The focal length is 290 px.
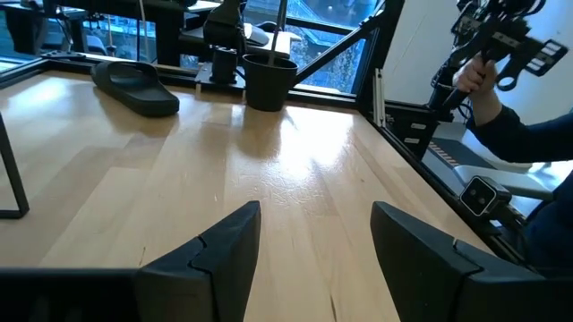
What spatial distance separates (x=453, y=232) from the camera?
1.245 ft

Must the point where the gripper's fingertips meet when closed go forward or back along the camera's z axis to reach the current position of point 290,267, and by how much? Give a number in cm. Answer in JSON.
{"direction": "forward", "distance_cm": 16.6}

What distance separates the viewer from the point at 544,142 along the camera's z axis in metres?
0.559

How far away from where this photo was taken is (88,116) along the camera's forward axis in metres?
0.463

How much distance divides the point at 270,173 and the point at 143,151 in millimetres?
181

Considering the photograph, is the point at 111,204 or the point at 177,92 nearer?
the point at 111,204

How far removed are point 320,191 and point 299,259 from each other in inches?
5.19

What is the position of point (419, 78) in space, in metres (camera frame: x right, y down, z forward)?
(1.373, -0.906, 3.034)

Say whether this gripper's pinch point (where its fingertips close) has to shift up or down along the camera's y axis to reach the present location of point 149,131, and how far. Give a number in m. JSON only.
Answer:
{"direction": "up", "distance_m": 0.070}

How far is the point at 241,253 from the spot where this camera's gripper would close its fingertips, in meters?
0.040

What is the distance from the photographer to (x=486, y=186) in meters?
0.397

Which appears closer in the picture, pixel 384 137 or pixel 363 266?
pixel 363 266

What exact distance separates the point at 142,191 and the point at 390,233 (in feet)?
1.035

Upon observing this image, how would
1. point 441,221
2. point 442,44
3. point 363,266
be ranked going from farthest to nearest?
point 442,44 → point 441,221 → point 363,266

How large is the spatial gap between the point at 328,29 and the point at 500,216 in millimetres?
3263

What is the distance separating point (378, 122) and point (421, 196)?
29.7 cm

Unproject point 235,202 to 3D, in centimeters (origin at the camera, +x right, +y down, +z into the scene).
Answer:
(-6.4, 4.6, 34.7)

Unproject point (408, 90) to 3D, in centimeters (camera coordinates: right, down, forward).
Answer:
(128.0, -78.7, 308.8)

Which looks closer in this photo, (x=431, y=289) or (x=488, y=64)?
(x=431, y=289)

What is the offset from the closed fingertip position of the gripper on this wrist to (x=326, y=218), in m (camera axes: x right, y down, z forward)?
(0.035, 0.047, 0.242)

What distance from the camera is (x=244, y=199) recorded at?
1.159 ft

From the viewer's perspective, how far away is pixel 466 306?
56 millimetres

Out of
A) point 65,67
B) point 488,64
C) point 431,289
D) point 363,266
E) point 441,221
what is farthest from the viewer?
point 65,67

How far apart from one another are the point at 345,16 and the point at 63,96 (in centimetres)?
325.5

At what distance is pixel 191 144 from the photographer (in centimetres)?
45.0

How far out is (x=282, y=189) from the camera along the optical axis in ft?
1.274

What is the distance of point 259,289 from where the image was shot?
24.9 cm
